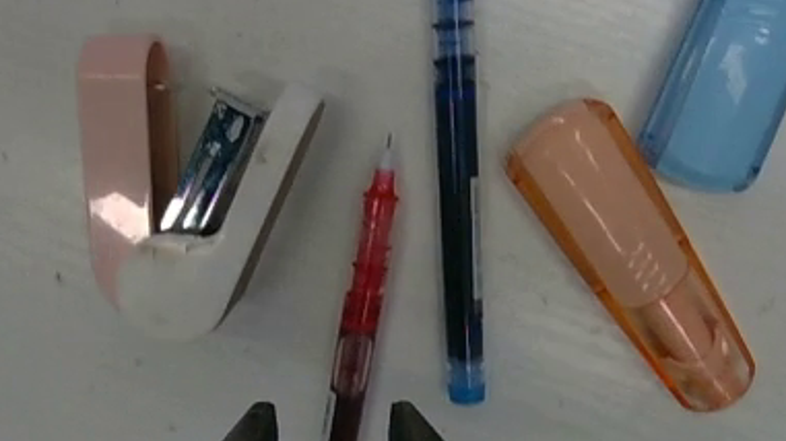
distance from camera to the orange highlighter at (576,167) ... 18.1cm
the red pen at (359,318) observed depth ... 20.2cm
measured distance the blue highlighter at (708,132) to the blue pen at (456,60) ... 5.7cm
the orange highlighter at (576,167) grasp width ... 2.4cm
